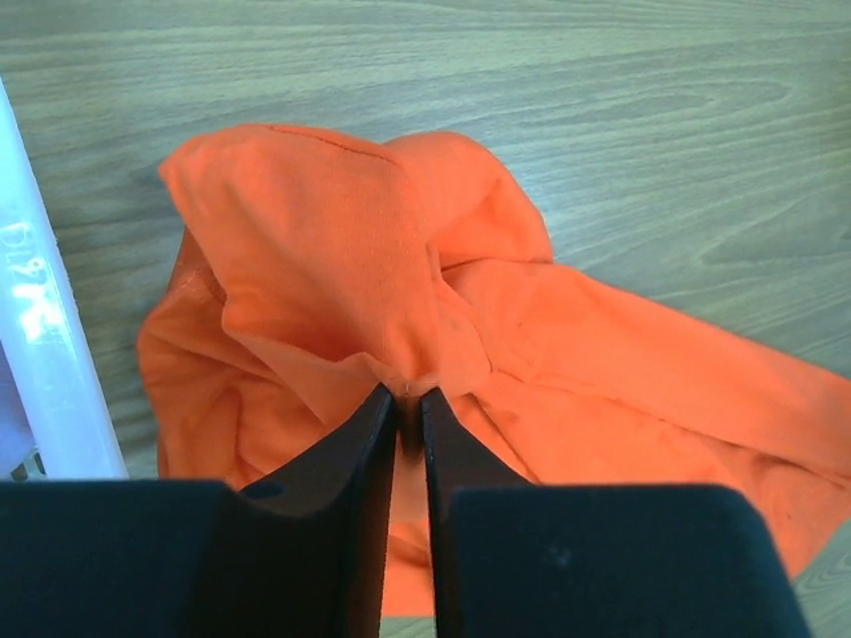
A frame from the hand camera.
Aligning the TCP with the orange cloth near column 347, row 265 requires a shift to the left.
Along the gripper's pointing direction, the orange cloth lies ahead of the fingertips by 0.04 m.
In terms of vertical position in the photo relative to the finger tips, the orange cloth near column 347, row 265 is further up.
